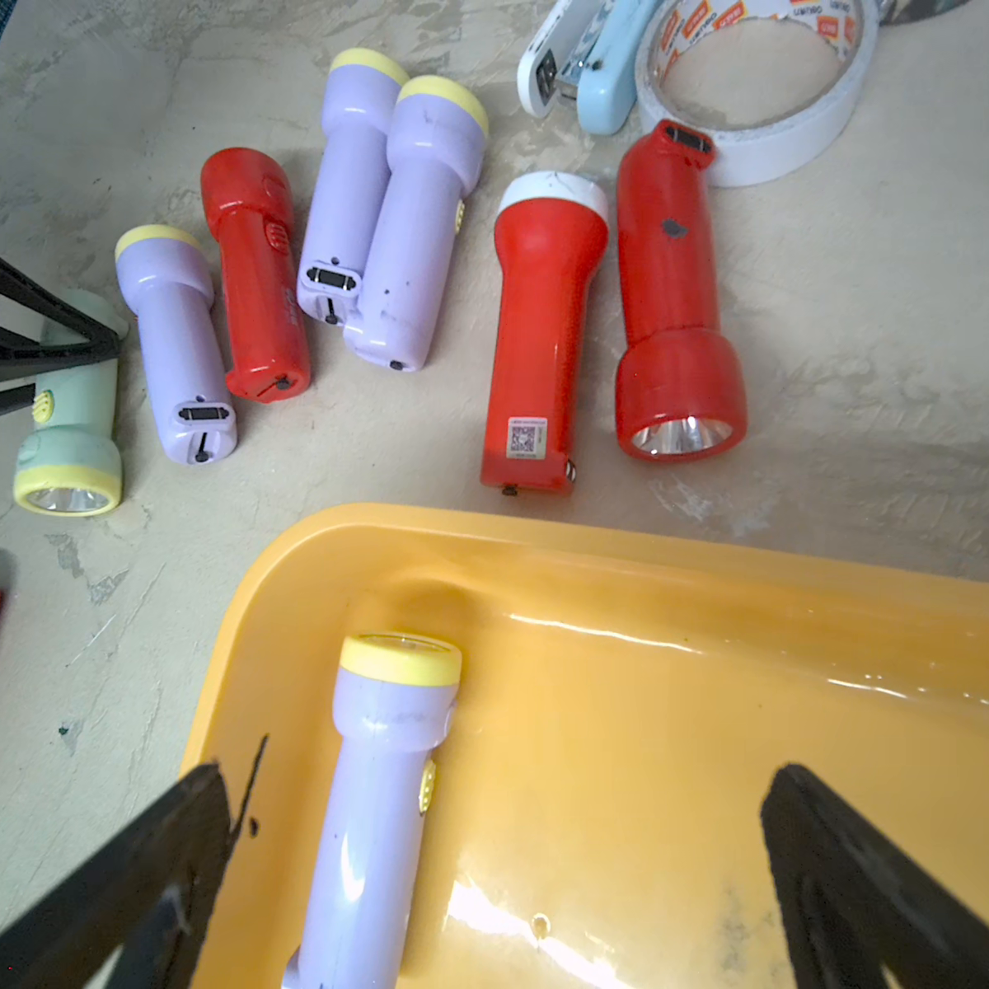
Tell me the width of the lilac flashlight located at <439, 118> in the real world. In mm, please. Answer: The lilac flashlight located at <439, 118>: about 36 millimeters.
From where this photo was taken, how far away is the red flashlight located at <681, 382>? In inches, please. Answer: I'd estimate 7.4 inches.
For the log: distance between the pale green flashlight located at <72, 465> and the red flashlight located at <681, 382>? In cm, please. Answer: Best guess: 31.2 centimeters.
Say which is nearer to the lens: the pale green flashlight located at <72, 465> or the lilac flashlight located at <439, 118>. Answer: That's the lilac flashlight.
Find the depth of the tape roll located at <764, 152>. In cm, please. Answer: Estimated at 22.4 centimeters.
